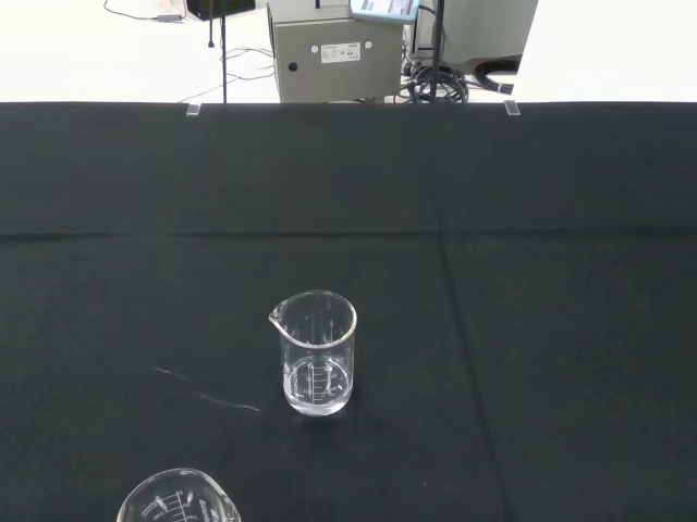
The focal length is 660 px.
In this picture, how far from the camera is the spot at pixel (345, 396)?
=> 60.7 cm.
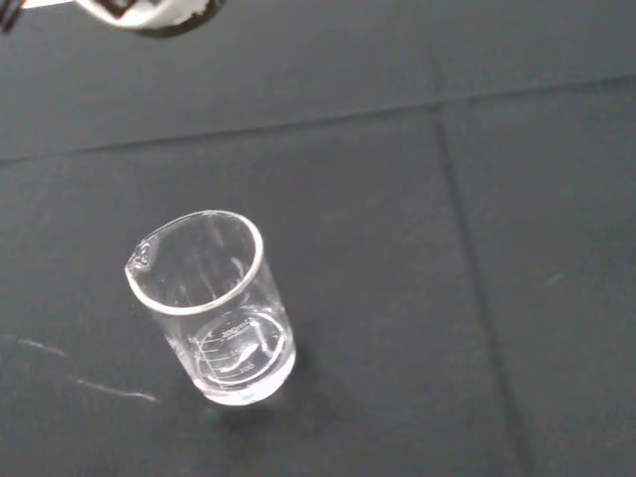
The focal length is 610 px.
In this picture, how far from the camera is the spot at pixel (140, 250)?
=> 32.1 cm.
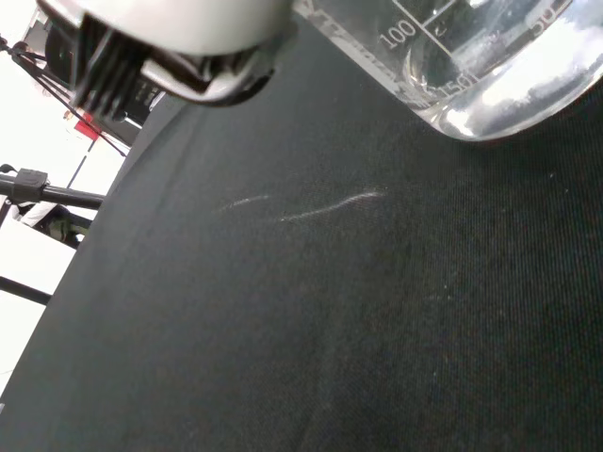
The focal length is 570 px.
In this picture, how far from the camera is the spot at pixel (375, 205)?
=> 16.8 cm.
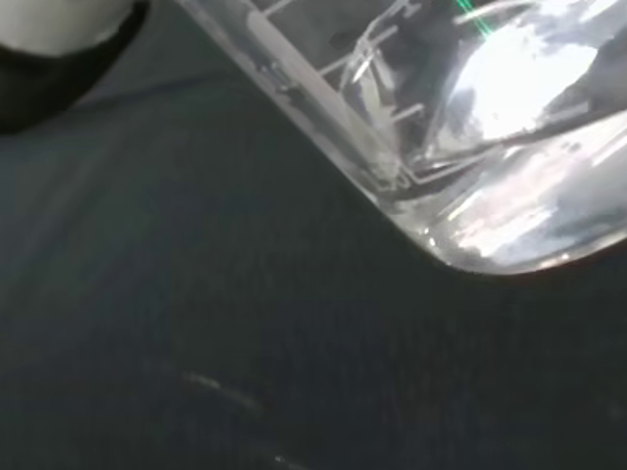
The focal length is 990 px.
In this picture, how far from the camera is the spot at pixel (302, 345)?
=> 34.6 cm.
